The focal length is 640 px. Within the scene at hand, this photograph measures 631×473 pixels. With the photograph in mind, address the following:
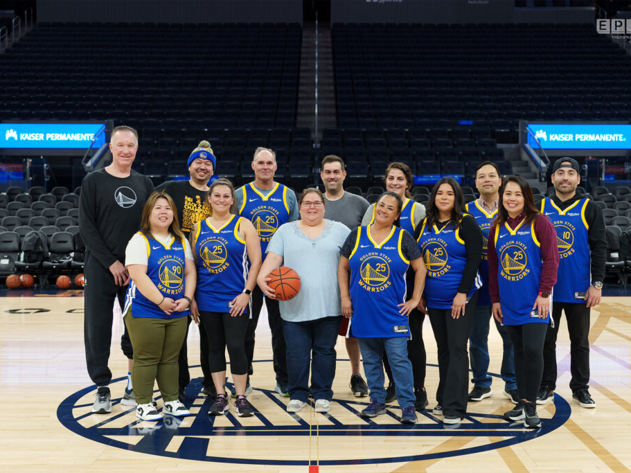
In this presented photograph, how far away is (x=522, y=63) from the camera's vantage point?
61.2ft

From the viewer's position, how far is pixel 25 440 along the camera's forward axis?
352 centimetres

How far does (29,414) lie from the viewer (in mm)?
3979

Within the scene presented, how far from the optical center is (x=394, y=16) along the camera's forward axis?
909 inches

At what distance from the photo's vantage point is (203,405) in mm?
4166

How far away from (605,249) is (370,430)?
6.17ft

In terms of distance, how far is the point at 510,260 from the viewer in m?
3.71

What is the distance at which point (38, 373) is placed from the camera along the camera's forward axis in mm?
4945

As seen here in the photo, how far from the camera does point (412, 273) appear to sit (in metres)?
3.96

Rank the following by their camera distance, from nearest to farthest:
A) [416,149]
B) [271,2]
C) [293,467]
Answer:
1. [293,467]
2. [416,149]
3. [271,2]

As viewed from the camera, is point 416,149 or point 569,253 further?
point 416,149

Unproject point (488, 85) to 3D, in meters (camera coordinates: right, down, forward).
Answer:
(4.66, -4.06, 17.27)

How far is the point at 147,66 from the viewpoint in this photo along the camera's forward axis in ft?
60.7

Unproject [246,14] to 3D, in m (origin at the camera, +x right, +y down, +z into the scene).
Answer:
(-2.48, -8.03, 23.28)

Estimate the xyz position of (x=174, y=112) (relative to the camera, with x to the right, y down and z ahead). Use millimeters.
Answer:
(-3401, -2985, 15544)

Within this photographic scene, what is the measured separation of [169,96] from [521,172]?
351 inches

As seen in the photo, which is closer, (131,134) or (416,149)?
(131,134)

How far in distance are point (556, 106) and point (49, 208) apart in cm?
1181

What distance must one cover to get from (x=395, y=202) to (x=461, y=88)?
46.3ft

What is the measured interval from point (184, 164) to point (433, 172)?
181 inches

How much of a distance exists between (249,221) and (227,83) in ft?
45.7

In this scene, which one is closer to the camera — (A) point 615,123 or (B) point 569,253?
(B) point 569,253

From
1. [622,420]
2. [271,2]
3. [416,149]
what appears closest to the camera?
[622,420]
